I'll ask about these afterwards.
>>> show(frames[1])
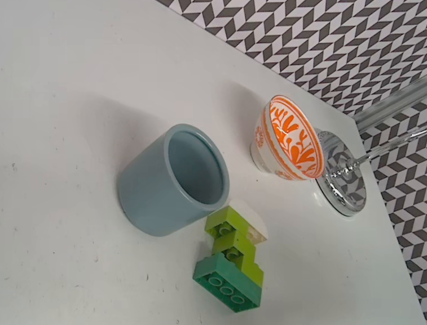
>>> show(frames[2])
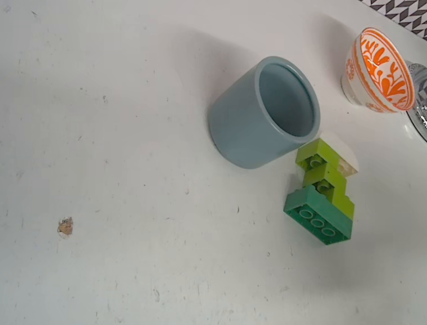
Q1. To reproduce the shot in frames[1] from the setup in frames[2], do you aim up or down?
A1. Up.

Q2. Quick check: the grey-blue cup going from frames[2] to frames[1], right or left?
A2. Left.

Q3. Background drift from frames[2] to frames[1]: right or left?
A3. Left.

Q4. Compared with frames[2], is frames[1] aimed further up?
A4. Yes.

